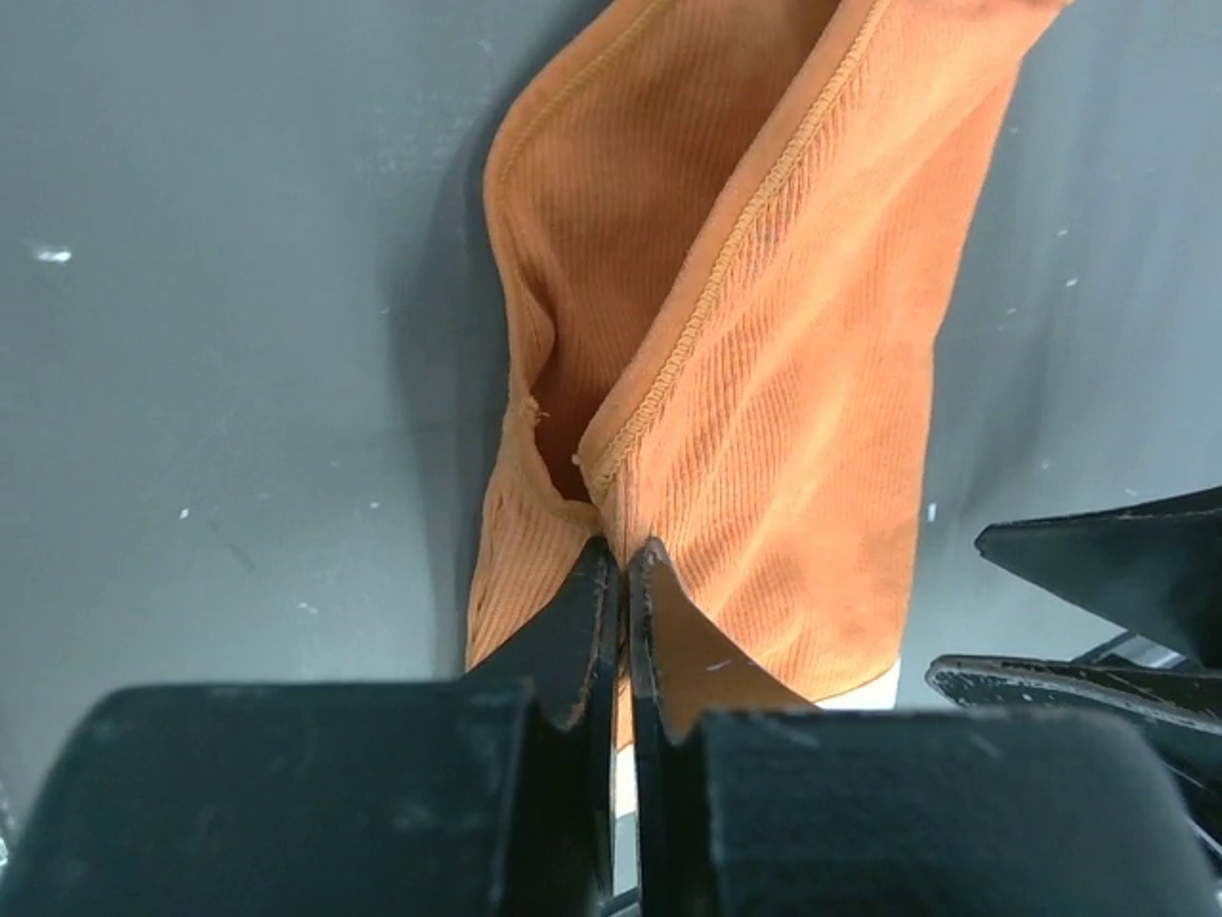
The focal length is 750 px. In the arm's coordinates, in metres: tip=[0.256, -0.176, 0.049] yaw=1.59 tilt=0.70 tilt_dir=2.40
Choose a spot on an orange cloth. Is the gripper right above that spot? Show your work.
Orange cloth: pixel (732, 190)
Spot straight below the gripper: (549, 489)
Offset right in the image ≈ 0.020 m
Offset up in the image ≈ 0.068 m
Image right, in the arm's axes = (cos(yaw), sin(yaw)) = (cos(1.59), sin(1.59)) = (-0.019, 1.000)
Image up, in the arm's axes = (-sin(yaw), cos(yaw)) = (-1.000, -0.019)
Move = offset right × image right + offset up × image up = 0.020 × (-0.019, 1.000) + 0.068 × (-1.000, -0.019) = (-0.068, 0.019) m
Target = tip + move = (0.256, -0.176) + (-0.068, 0.019) = (0.188, -0.157) m
Distance to move = √((-0.068)² + 0.019²) = 0.071 m
Lined up (within 0.02 m)? 0.071 ≥ 0.02, so no
